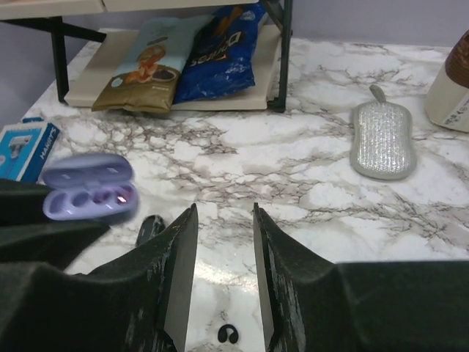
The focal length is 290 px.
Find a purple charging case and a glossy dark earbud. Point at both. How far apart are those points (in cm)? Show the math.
Purple charging case: pixel (93, 188), depth ≈ 21.0 cm
Glossy dark earbud: pixel (233, 337), depth ≈ 36.0 cm
Offset in the image plane ≈ 21.8 cm
Depth offset = 36.0 − 21.0 = 15.0 cm
Straight-line distance = √(offset in the image plane² + depth offset²) = √(21.8² + 15.0²) = 26.5 cm
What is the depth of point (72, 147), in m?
0.596
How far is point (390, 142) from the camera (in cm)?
44.7
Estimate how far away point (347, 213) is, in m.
0.422
